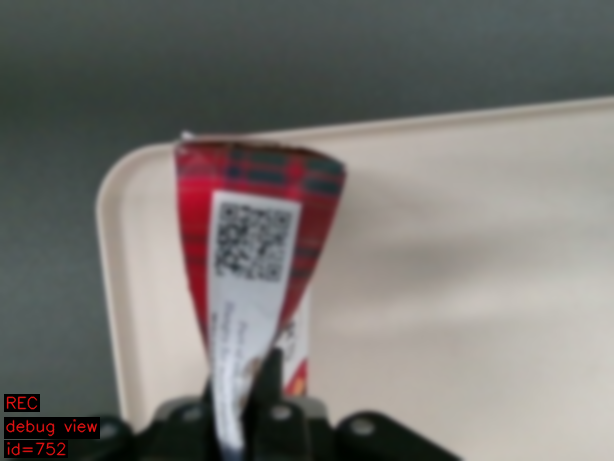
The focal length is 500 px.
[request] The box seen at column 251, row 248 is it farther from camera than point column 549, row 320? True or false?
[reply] false
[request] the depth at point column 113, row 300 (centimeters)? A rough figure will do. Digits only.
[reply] 26
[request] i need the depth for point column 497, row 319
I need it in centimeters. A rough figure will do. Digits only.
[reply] 30
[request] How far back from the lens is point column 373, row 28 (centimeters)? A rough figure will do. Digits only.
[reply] 29
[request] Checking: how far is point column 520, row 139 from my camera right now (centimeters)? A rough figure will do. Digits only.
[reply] 30
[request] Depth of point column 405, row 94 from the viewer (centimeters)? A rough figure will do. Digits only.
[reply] 29
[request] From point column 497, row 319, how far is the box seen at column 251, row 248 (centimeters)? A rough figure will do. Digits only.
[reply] 23
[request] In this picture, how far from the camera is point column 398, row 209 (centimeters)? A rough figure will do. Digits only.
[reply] 29
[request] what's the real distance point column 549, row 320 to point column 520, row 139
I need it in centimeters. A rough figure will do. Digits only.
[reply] 11
